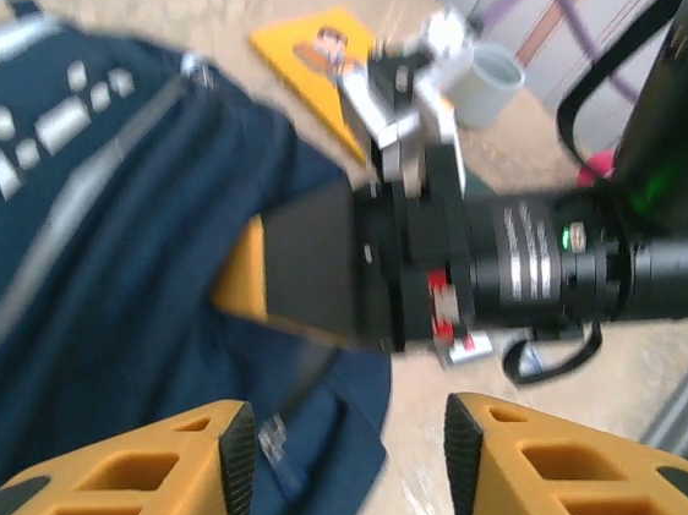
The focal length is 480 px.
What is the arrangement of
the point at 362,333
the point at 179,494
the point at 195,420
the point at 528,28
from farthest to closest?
the point at 528,28 > the point at 362,333 > the point at 195,420 > the point at 179,494

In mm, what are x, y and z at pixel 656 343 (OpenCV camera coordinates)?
(336, 92, 512)

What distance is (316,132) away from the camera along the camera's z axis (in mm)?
509

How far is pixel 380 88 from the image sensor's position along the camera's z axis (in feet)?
0.648

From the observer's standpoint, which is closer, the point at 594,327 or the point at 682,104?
the point at 682,104

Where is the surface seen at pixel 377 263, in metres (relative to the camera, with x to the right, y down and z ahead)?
(0.012, 0.002, 0.176)

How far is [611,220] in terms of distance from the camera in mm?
164

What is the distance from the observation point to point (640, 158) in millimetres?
141

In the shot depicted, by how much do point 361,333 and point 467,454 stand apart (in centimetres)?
9.2

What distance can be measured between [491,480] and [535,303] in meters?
0.112

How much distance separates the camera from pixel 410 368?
1.332ft

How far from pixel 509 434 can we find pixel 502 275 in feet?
0.325

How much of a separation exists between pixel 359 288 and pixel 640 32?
0.401 feet

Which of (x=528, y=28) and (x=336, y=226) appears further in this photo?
(x=528, y=28)

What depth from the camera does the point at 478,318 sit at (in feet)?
0.563

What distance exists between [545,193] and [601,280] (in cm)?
3.7

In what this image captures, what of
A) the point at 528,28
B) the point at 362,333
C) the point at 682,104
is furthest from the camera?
the point at 528,28

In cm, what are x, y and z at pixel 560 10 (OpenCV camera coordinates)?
(31.0, -35.5, 66.9)

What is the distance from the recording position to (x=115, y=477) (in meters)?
0.072

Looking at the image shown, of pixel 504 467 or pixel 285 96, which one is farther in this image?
pixel 285 96

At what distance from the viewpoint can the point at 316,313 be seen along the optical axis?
169mm

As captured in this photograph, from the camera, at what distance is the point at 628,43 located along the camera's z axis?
0.150 metres

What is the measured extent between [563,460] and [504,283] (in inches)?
3.86
